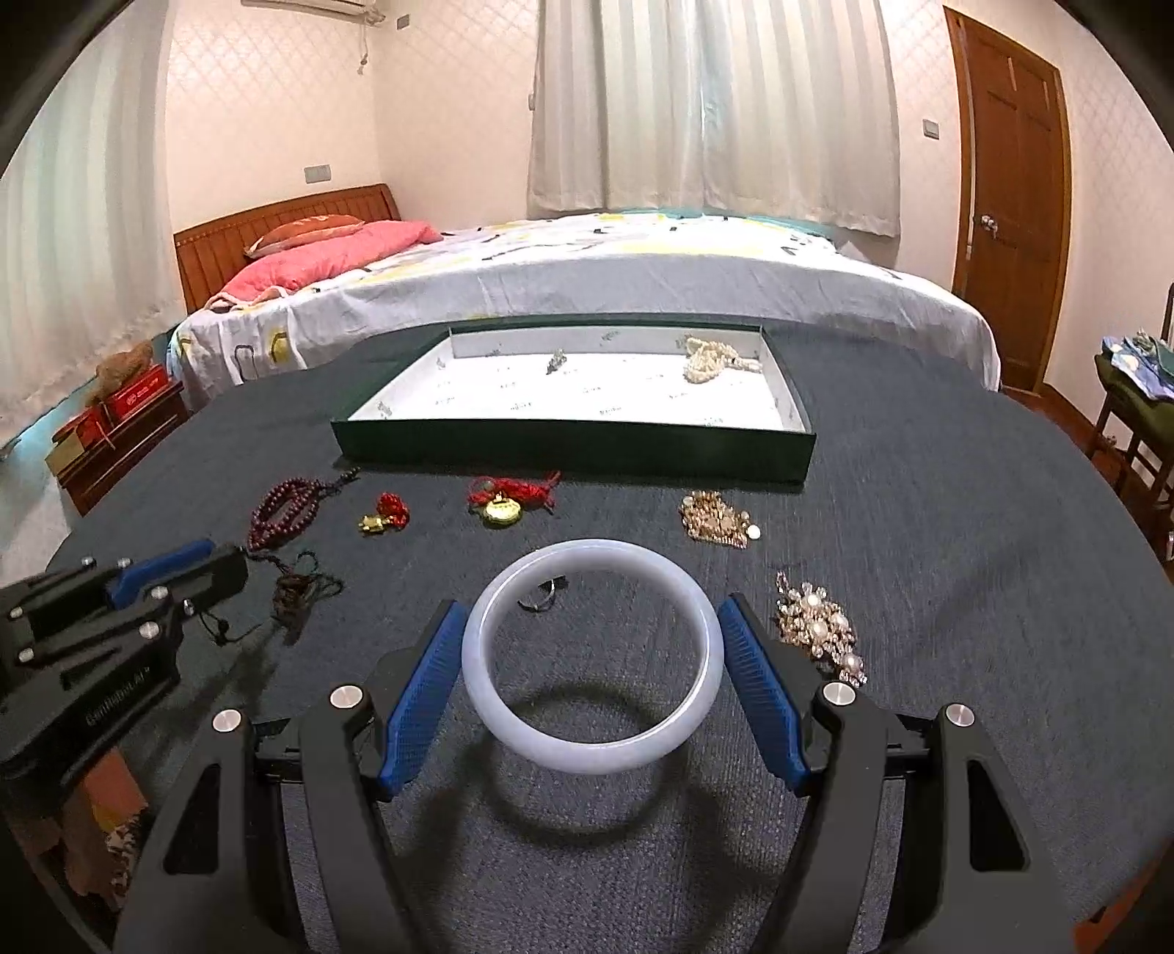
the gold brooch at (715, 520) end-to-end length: 0.04 metres
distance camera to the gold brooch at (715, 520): 0.23 metres
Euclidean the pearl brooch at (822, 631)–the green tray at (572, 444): 0.17 metres
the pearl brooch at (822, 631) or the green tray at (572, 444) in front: the pearl brooch
